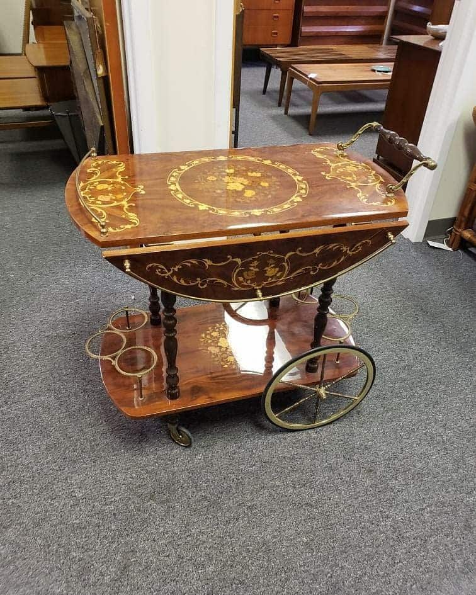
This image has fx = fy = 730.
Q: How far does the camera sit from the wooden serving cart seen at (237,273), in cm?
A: 149.8
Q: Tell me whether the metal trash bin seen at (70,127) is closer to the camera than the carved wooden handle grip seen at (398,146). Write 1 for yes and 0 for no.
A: 0
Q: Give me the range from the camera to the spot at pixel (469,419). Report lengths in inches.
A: 71.8
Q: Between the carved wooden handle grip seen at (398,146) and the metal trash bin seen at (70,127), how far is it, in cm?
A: 157.0
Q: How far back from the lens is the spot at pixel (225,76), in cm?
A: 197.7
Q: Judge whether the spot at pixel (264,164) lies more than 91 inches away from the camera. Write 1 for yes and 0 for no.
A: 0
